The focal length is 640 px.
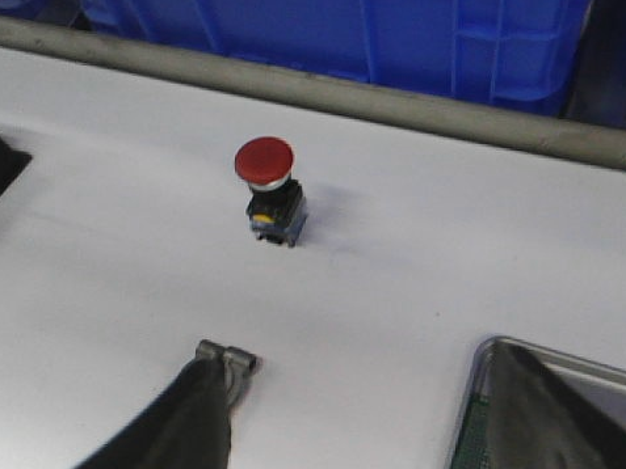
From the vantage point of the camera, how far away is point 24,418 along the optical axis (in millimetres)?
414

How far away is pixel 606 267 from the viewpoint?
41.7cm

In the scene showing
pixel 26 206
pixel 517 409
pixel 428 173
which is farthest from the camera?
pixel 26 206

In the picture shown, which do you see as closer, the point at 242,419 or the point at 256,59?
the point at 242,419

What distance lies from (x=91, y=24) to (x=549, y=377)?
57.7cm

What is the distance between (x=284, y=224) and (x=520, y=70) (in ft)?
0.628

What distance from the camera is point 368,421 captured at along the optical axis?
38.2 cm

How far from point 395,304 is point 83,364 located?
20.6 centimetres

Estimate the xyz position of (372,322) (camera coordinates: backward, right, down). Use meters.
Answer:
(-0.418, 0.038, 0.057)

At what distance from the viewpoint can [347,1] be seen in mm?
435

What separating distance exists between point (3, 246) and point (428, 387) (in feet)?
1.079

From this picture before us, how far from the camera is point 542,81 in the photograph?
437 millimetres

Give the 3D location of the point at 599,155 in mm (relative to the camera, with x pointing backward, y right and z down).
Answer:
(-458, 206, -57)

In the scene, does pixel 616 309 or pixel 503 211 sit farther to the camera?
pixel 503 211

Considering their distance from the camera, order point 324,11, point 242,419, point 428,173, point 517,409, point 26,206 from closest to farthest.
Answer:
point 517,409 < point 242,419 < point 324,11 < point 428,173 < point 26,206

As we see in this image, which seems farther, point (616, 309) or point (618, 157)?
point (618, 157)

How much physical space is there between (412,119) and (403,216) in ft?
0.290

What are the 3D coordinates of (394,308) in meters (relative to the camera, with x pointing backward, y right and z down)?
(-0.422, 0.053, 0.049)

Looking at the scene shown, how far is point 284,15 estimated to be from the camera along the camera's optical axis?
47.3cm

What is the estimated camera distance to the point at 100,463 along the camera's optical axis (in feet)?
0.270

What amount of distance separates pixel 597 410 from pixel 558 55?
38.0cm

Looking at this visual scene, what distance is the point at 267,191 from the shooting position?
16.46 inches

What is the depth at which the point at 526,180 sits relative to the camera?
465mm
